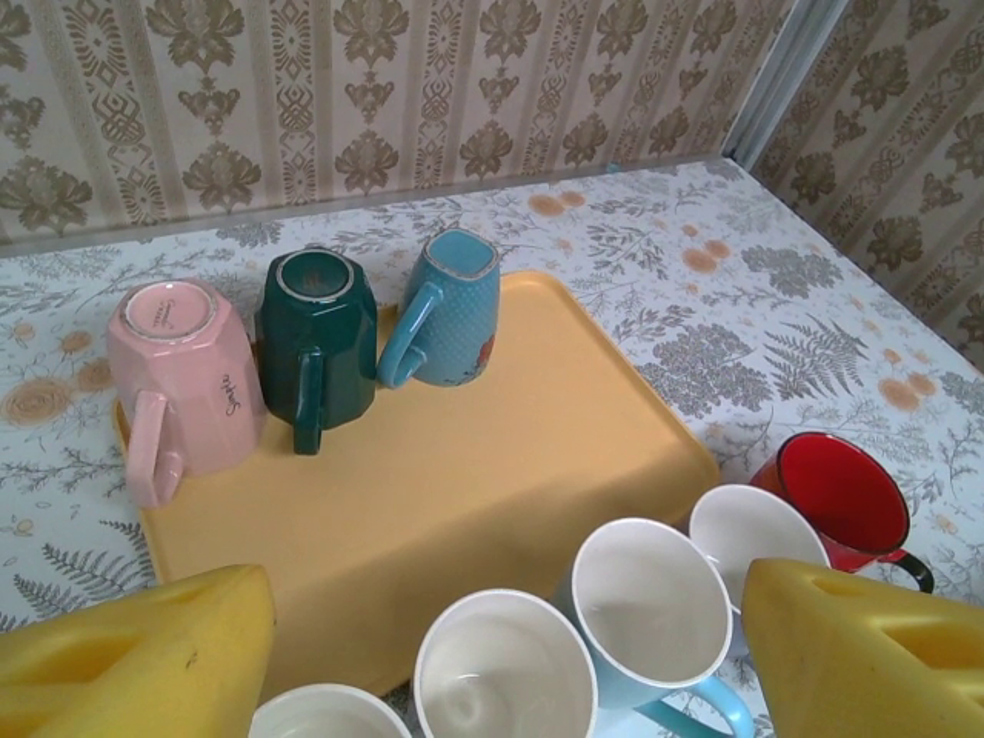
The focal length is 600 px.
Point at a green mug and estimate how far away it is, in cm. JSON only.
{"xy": [315, 315], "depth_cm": 35.7}
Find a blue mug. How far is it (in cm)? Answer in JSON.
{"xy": [442, 339], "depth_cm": 43.9}
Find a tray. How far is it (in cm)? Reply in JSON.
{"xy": [452, 492], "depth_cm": 41.9}
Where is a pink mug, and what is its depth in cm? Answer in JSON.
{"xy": [182, 368], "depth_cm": 32.3}
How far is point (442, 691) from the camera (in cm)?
33.4
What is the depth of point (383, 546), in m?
0.385
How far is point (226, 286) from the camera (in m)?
0.503
